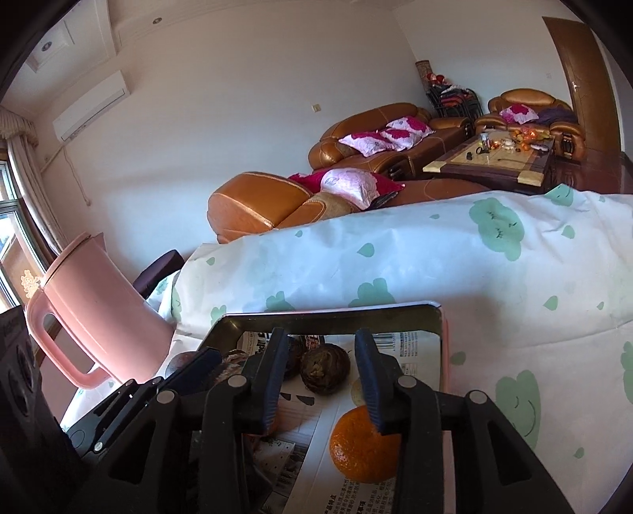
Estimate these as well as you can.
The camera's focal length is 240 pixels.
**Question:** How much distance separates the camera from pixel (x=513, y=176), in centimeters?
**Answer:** 87.6 cm

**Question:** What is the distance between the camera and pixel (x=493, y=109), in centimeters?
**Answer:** 216.1 cm

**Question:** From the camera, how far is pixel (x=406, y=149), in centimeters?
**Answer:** 203.8 cm

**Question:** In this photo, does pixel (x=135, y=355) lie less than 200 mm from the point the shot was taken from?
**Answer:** No

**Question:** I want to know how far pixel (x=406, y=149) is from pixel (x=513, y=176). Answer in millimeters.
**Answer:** 1369 mm

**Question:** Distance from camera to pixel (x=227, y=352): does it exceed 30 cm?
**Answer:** No

